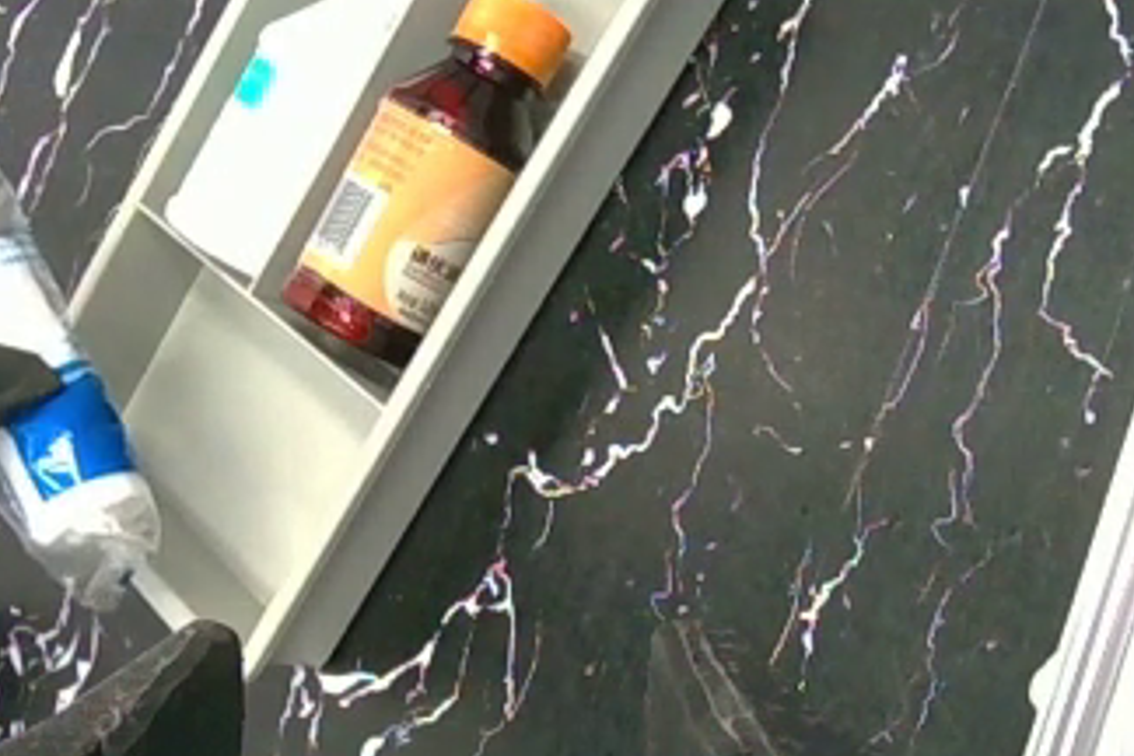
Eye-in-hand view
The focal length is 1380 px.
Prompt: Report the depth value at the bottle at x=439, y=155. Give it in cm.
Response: 34.6 cm.

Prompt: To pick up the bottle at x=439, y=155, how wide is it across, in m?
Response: About 0.038 m across.

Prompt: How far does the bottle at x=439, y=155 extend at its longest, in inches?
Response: Looks like 3.9 in.

